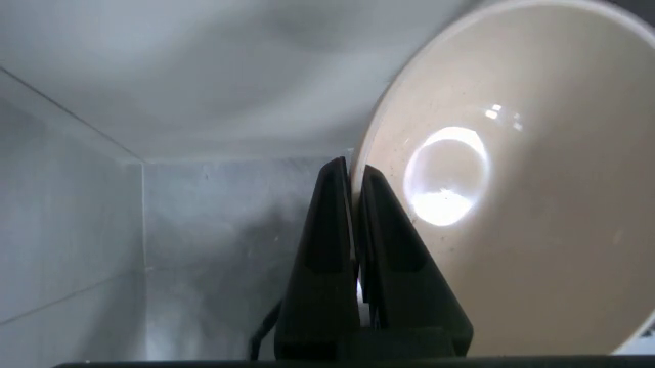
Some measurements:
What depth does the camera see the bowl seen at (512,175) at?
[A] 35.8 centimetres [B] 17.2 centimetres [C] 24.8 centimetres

B

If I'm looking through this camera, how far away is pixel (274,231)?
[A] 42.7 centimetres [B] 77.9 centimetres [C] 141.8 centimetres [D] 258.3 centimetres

B

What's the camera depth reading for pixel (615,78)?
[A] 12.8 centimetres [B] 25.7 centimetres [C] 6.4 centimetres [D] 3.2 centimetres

A

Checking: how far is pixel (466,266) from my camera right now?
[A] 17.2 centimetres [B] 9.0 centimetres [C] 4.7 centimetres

A

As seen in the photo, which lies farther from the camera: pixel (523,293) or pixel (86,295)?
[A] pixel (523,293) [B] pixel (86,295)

B

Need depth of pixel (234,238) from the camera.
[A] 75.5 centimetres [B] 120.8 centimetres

A

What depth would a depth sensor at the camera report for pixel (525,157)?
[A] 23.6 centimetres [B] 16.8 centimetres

B

